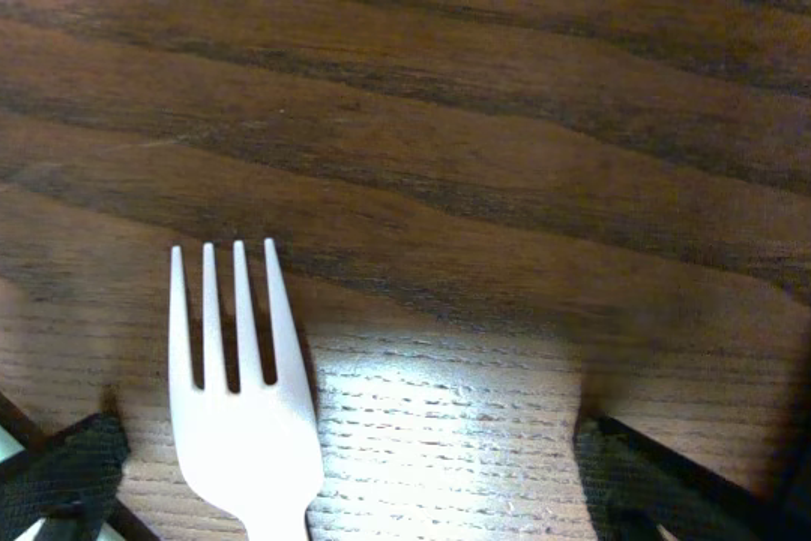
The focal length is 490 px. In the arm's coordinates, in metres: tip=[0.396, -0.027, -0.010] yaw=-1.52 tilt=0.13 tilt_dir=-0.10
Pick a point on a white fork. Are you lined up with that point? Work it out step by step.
White fork: pixel (245, 433)
Spot straight below the gripper: (339, 439)
Error right in the image ≈ -0.017 m
Error up in the image ≈ 0.007 m
Image right, in the arm's axes = (cos(yaw), sin(yaw)) = (cos(-1.52), sin(-1.52)) = (0.051, -0.999)
Image up, in the arm's axes = (-sin(yaw), cos(yaw)) = (0.999, 0.051)
Move = error right · image right + error up · image up = -0.017 · (0.051, -0.999) + 0.007 · (0.999, 0.051) = (0.006, 0.017) m
New position = tip + move = (0.396, -0.027) + (0.006, 0.017) = (0.402, -0.010) m
Distance to move = √(0.006² + 0.017²) = 0.018 m
Lined up (within 0.02 m)? 0.018 < 0.02, so yes
